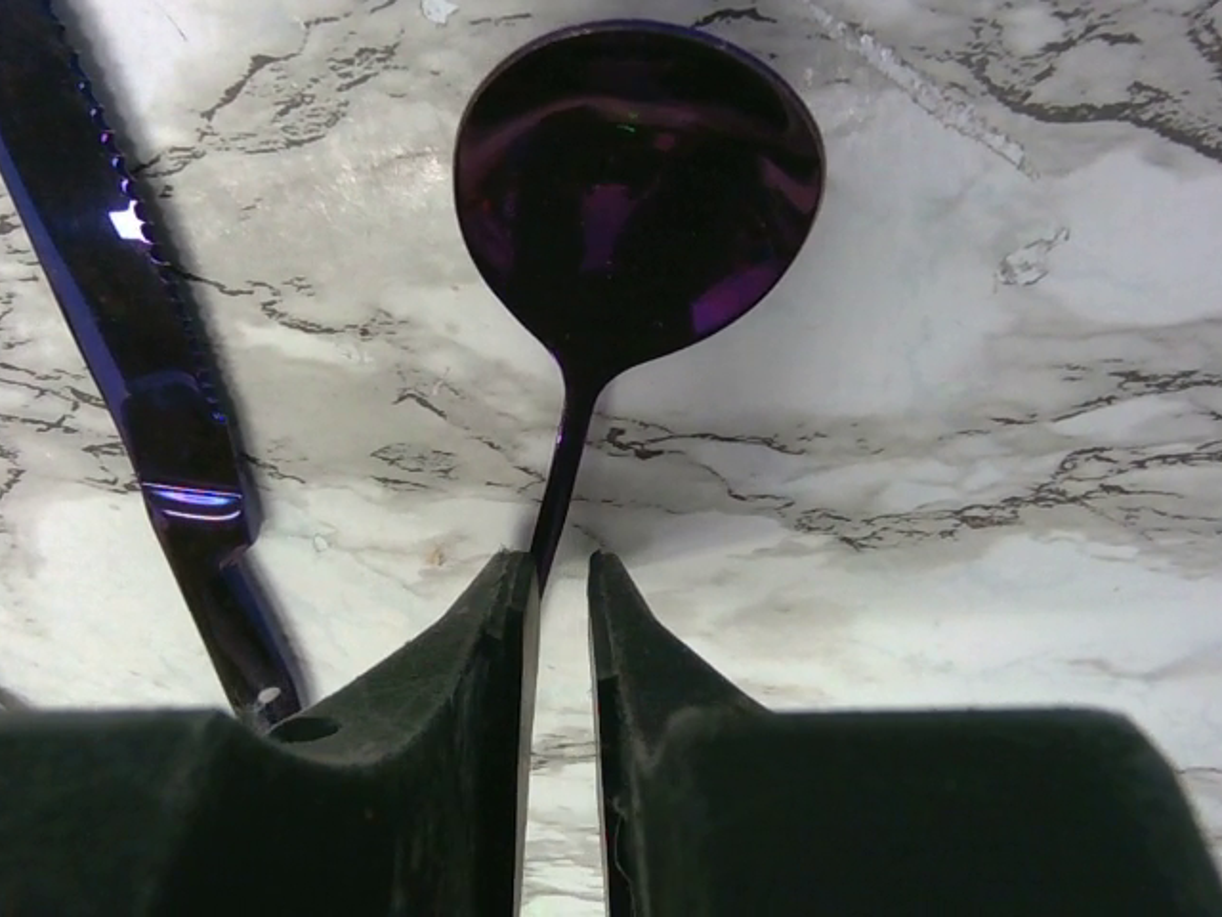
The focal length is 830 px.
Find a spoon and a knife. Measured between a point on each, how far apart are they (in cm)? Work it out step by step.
Spoon: at (638, 144), depth ≈ 9.5 cm
Knife: at (37, 109), depth ≈ 9.7 cm
Difference across the image ≈ 7.2 cm
Depth difference = 9.7 − 9.5 = 0.2 cm
Distance = √(difference across the image² + depth difference²) = √(7.2² + 0.2²) = 7.2 cm
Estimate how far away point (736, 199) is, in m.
0.098
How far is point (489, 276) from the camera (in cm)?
10.9
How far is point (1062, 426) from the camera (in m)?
0.122
